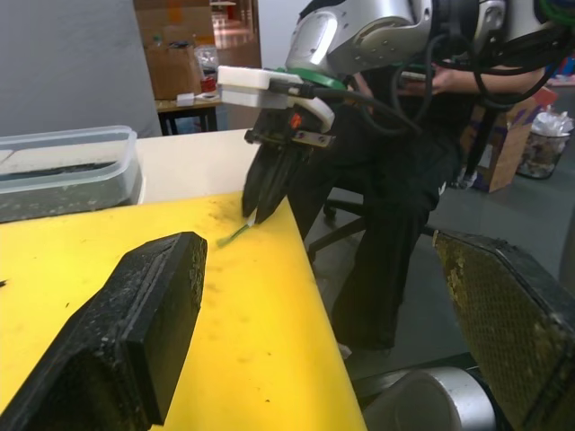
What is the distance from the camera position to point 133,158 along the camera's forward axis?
39.9 cm

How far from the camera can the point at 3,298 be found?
25.7 cm

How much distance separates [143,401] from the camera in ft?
0.204

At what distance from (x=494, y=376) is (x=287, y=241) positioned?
23.4 centimetres

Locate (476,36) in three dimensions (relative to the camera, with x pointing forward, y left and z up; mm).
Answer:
(287, -153, 148)

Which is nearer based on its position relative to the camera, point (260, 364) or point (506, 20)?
point (260, 364)

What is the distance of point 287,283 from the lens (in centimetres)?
26.4

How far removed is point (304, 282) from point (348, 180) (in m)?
0.769

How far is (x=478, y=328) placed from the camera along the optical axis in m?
0.080

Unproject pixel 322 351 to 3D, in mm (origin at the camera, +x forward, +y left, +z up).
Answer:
(215, -19, -82)

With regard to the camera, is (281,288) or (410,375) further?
(410,375)

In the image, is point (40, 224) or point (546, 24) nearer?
point (546, 24)

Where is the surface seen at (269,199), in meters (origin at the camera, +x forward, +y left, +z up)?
(0.319, 0.018, 0.015)

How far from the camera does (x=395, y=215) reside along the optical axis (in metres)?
0.878

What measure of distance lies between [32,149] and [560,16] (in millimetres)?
556

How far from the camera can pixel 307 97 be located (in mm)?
263

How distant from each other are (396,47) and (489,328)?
27.1 centimetres

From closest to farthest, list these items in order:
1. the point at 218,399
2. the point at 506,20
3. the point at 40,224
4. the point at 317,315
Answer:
the point at 218,399, the point at 317,315, the point at 506,20, the point at 40,224

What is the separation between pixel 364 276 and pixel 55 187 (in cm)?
76.4

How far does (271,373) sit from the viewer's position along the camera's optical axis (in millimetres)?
204

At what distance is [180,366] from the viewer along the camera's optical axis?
0.247ft

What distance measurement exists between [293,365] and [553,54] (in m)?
0.318

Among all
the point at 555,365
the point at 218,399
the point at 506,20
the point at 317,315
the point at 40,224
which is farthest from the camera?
the point at 40,224
